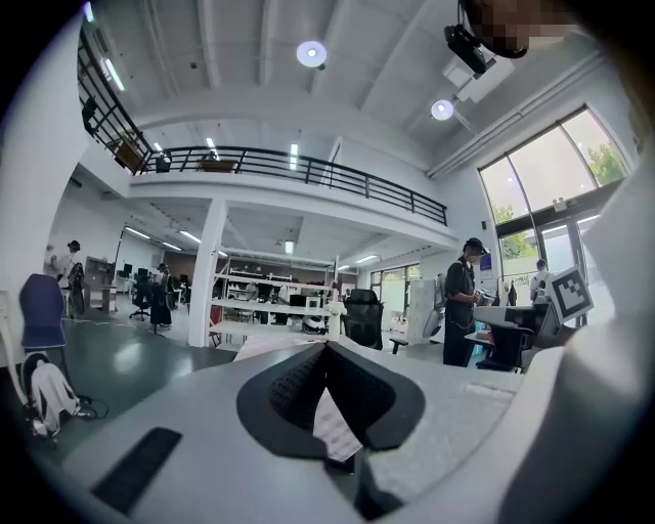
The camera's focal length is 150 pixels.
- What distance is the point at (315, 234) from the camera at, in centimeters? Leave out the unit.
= 414.3
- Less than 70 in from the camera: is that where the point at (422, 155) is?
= no
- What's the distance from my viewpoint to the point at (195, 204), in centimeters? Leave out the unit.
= 229.8
